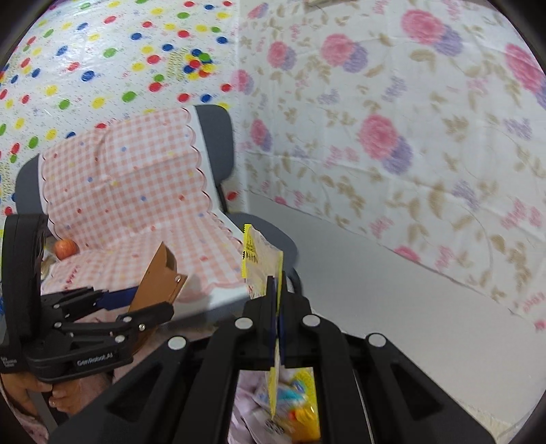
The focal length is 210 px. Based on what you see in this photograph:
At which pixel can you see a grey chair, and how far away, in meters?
(218, 136), 0.576 meters

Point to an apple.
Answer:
(65, 247)

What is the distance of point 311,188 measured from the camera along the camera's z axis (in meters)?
0.655

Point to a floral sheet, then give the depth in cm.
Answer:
(392, 136), 39.0 cm

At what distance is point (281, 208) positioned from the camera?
0.812 meters

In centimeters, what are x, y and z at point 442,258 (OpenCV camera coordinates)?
(39.5, 6.4, 36.7)

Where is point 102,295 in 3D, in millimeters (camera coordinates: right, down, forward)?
(-166, 64, 148)

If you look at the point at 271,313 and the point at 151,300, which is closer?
the point at 271,313

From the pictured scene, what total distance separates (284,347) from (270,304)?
2.4cm

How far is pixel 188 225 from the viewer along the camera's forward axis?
1.833 feet

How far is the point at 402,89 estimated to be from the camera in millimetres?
321

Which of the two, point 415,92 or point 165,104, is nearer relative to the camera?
point 415,92

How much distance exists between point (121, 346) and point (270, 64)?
2.759ft

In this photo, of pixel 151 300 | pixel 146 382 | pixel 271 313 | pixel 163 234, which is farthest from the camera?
pixel 163 234

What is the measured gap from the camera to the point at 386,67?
322 millimetres

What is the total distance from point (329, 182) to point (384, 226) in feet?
0.674

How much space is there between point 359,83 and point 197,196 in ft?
1.806

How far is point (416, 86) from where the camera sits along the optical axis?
29.1 centimetres

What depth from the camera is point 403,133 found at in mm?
364

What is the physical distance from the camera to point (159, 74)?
0.544m
